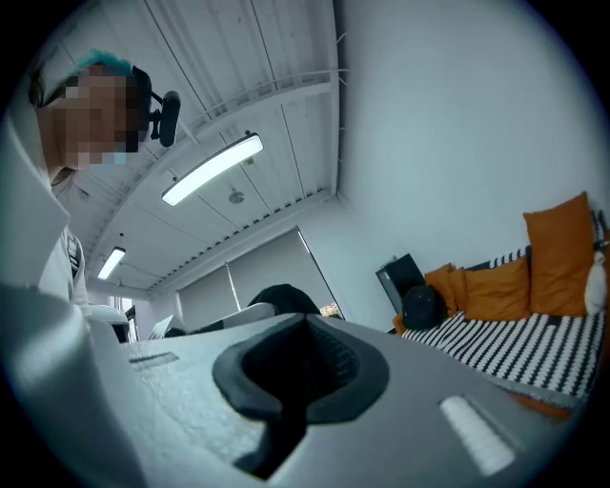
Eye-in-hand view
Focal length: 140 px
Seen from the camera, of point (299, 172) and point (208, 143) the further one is point (299, 172).
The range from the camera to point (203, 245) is 258 centimeters.
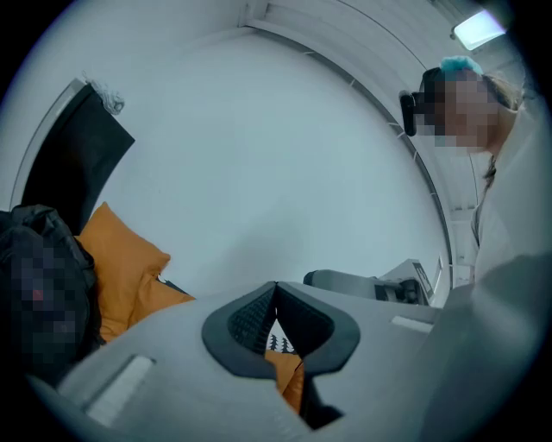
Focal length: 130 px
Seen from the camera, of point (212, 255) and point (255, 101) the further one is point (255, 101).
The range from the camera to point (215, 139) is 58 centimeters.
